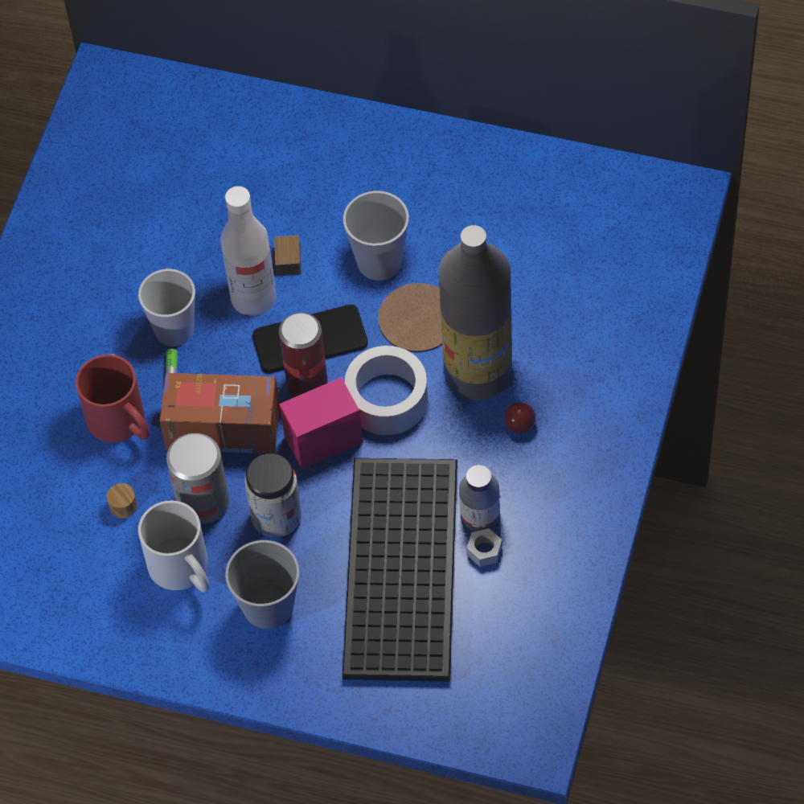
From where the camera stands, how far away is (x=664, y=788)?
14.044 feet

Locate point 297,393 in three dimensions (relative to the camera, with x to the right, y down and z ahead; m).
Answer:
(-0.134, -0.011, 3.622)

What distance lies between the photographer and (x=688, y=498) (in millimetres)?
4528

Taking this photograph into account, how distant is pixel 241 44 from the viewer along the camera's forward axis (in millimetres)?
3841

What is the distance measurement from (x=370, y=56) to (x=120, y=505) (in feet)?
2.324

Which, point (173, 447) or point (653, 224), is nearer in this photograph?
point (173, 447)

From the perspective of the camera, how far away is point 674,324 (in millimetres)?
3670

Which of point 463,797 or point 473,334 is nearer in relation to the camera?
point 473,334

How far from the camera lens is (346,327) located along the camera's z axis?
3679 mm

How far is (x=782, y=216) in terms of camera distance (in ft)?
15.720

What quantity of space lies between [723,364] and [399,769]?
2.890ft

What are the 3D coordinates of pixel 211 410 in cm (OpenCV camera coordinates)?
(-23.7, 1.1, 354.7)

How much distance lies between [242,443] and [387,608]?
0.965 feet

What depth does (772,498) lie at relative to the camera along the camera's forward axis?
14.836 ft

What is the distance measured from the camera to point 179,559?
135.44 inches

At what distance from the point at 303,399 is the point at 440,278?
9.61 inches

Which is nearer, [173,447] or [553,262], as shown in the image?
[173,447]
